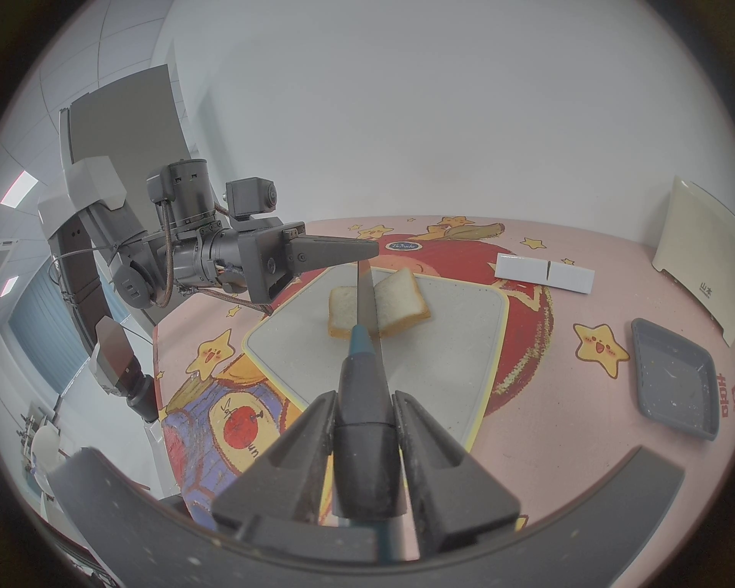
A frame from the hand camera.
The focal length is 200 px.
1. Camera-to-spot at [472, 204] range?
Roughly 0.340 m
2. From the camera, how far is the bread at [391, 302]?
Roughly 0.175 m
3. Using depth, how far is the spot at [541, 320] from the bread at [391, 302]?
Roughly 0.137 m
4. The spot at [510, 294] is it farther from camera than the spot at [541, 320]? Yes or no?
Yes
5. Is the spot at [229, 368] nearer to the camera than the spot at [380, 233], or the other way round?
The spot at [229, 368]
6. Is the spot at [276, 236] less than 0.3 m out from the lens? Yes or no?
Yes
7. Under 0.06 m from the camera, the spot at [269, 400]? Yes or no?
No
